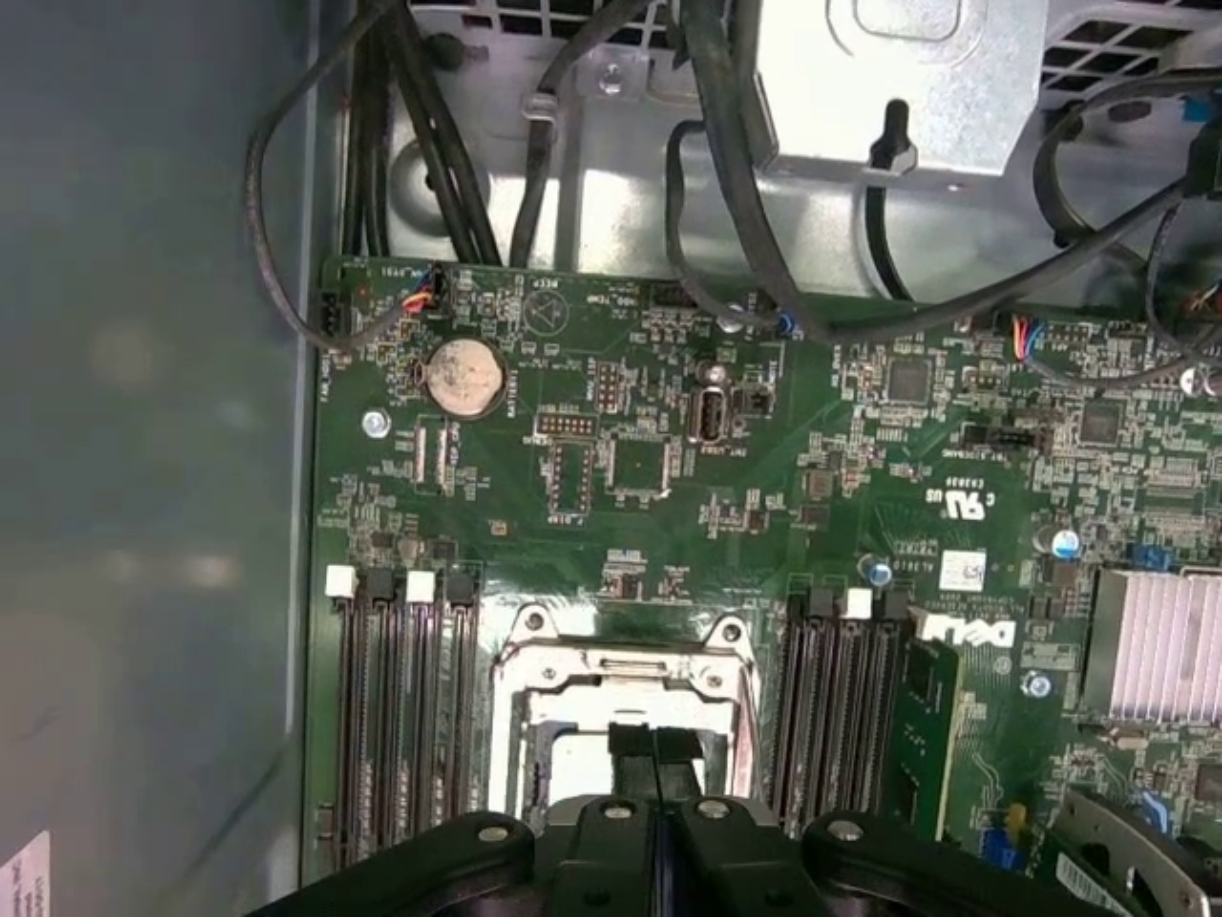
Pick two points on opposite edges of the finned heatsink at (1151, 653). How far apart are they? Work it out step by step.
True size: about 4.4 cm
Edge pixels: (1151, 574), (1151, 721)
Size in pixels = 721 - 574 = 147 px
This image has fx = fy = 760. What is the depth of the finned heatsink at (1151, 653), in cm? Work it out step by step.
Distance = focal length * true size / size in pixels = 760 * 4.4 / 147 = 22.7 cm
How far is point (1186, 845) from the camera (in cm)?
22.9
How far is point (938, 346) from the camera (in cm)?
21.4
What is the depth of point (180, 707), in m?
0.15
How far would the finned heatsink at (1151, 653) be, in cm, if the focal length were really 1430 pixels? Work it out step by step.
Distance = focal length * true size / size in pixels = 1430 * 4.4 / 147 = 42.8 cm
